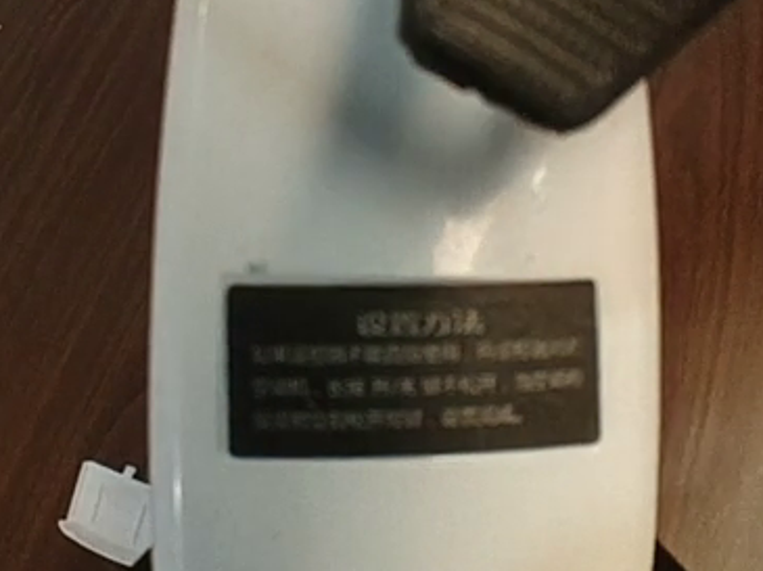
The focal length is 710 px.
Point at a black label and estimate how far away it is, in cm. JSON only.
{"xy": [341, 371], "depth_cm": 6.5}
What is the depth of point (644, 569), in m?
0.06
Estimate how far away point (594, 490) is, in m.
0.06
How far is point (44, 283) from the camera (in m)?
0.33
